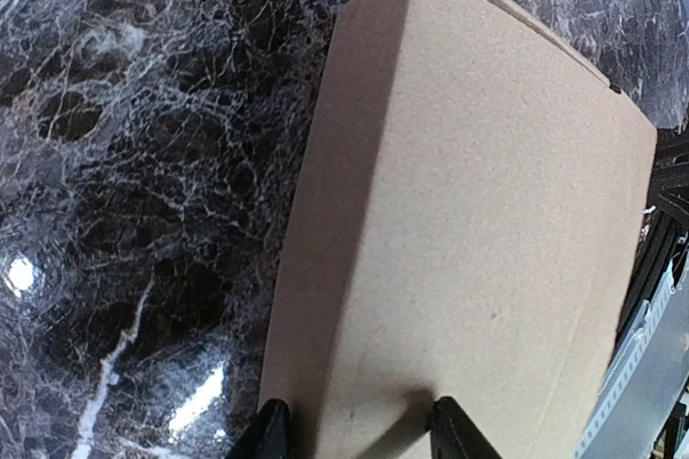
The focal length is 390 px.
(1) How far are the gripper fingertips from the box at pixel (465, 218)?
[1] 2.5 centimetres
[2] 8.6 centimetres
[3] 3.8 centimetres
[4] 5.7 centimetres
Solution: [4] 5.7 centimetres
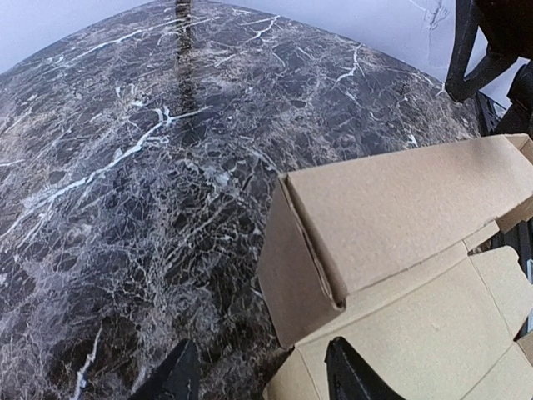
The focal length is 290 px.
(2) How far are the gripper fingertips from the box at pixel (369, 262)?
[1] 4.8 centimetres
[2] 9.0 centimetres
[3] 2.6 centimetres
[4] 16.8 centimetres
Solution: [1] 4.8 centimetres
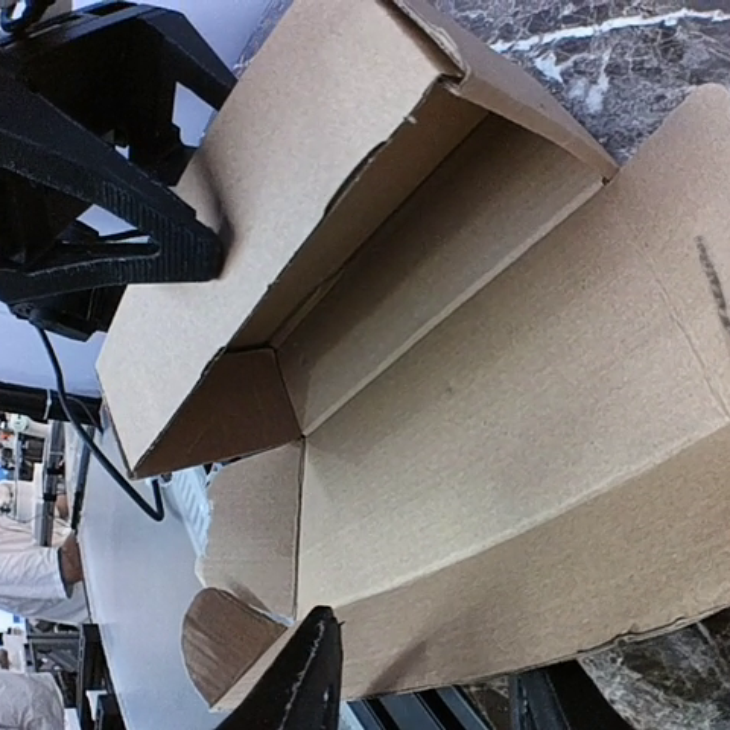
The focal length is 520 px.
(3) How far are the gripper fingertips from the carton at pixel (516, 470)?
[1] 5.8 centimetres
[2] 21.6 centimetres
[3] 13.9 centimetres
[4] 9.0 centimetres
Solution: [1] 5.8 centimetres
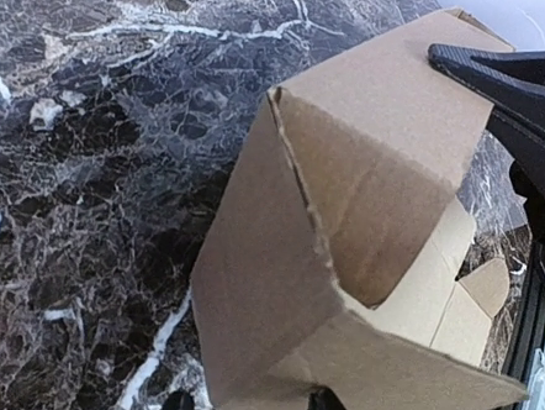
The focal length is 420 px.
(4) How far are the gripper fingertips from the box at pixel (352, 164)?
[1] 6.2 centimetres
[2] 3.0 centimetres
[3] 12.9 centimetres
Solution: [1] 6.2 centimetres
